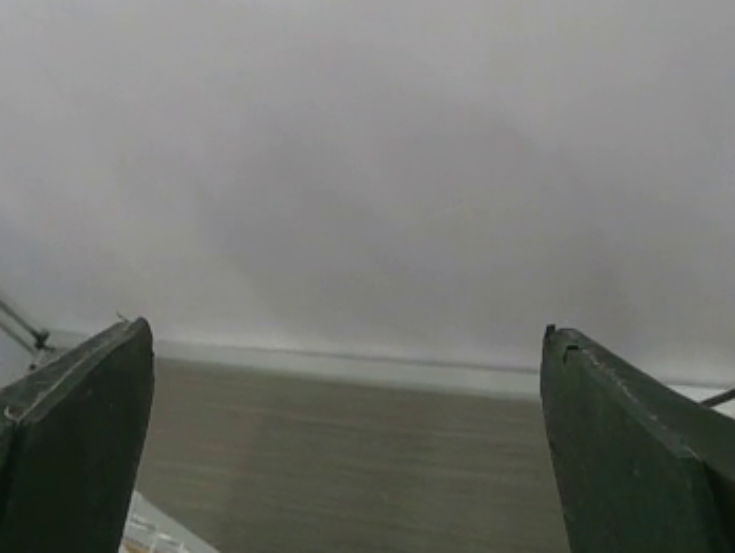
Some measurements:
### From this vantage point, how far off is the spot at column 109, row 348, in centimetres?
12.5 centimetres

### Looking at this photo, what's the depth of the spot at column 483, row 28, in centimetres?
47.3 centimetres

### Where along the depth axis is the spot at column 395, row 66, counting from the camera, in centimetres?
52.1 centimetres

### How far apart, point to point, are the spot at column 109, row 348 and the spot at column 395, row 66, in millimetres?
425 millimetres

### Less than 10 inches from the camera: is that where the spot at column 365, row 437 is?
No

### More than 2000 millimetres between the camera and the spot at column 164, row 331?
No

